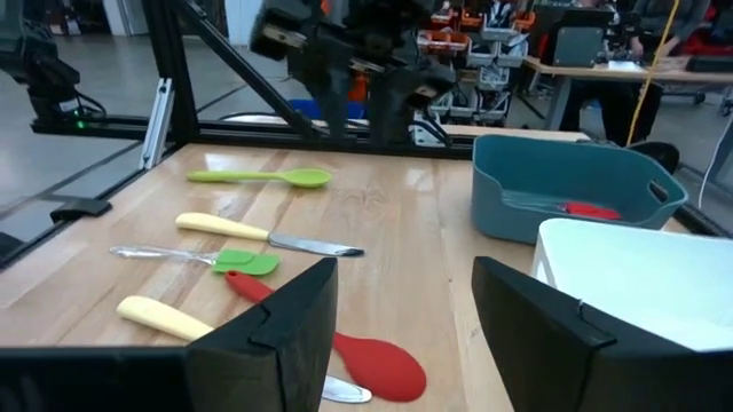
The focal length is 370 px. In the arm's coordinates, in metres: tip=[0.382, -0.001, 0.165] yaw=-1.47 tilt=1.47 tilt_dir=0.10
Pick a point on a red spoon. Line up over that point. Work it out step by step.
Red spoon: pixel (385, 370)
Where the gripper would land: below the picture
Offset right in the picture ~ 0.005 m
Offset up in the picture ~ 0.097 m
Picture right, in the arm's axes = (cos(yaw), sin(yaw)) = (cos(-1.47), sin(-1.47)) = (0.101, -0.995)
Picture up, in the arm's axes = (-sin(yaw), cos(yaw)) = (0.995, 0.101)
Move = offset right * picture right + offset up * picture up = 0.005 * (0.101, -0.995) + 0.097 * (0.995, 0.101) = (0.097, 0.005) m
Target = tip + move = (0.382, -0.001) + (0.097, 0.005) = (0.479, 0.004) m
Length of the move = sqrt(0.097**2 + 0.005**2) = 0.097 m
Lined up already (within 0.02 m)? 0.097 >= 0.02, so no
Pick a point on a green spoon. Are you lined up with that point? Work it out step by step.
Green spoon: pixel (304, 177)
Where the gripper would land: below the picture
Offset right in the picture ~ -0.099 m
Offset up in the picture ~ 0.384 m
Picture right, in the arm's axes = (cos(yaw), sin(yaw)) = (cos(-1.47), sin(-1.47)) = (0.101, -0.995)
Picture up, in the arm's axes = (-sin(yaw), cos(yaw)) = (0.995, 0.101)
Move = offset right * picture right + offset up * picture up = -0.099 * (0.101, -0.995) + 0.384 * (0.995, 0.101) = (0.372, 0.137) m
Target = tip + move = (0.382, -0.001) + (0.372, 0.137) = (0.754, 0.136) m
Length of the move = sqrt(0.372**2 + 0.137**2) = 0.396 m
Lined up (within 0.02 m)? 0.396 >= 0.02, so no
